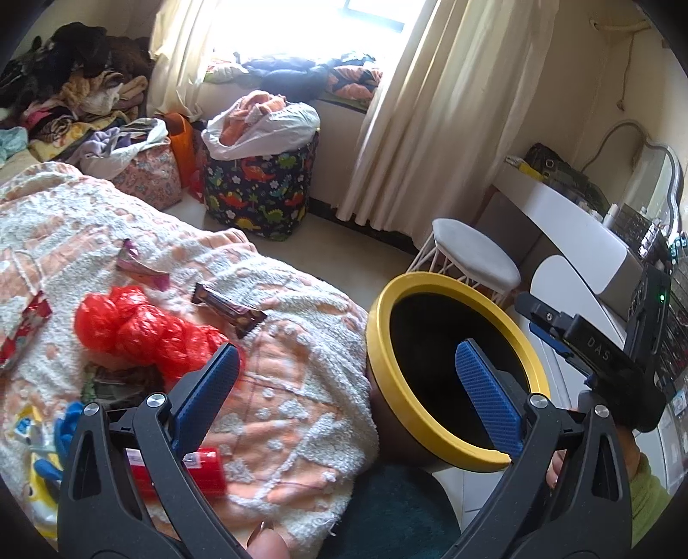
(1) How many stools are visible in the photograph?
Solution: One stool
(2) How far is the dark brown snack wrapper near (230,308) from where the picture was taken, in millimeters?
Solution: around 216 mm
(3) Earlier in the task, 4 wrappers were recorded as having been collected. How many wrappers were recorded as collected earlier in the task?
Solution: 4 wrappers
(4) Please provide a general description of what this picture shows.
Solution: The picture shows a cluttered bedroom in which wrappers and other small items lie on a patterned blanket beside an open container, with piles of clothing near a bright window and a dressing table with a mirror on the right.
